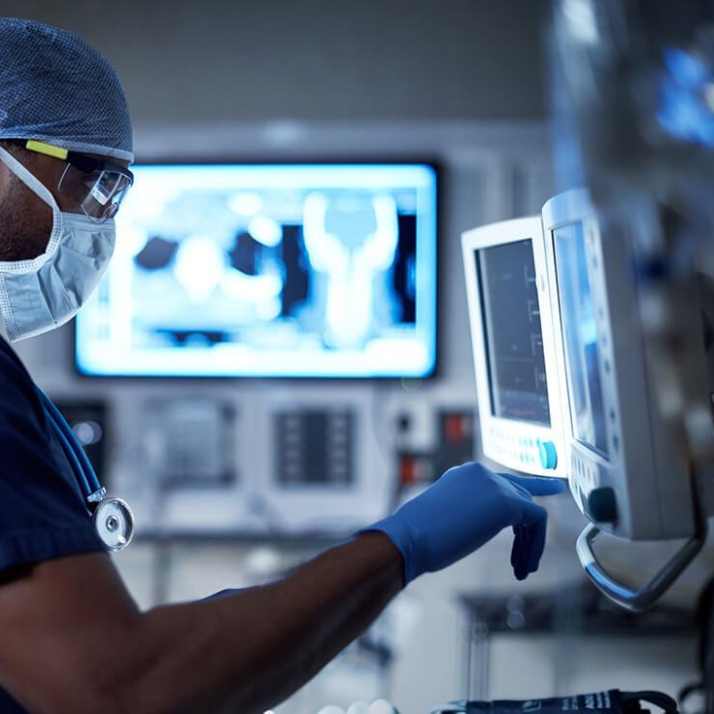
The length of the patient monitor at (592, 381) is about 36cm.
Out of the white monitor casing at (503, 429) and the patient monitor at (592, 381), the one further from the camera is the white monitor casing.
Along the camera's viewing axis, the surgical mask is 153cm out.
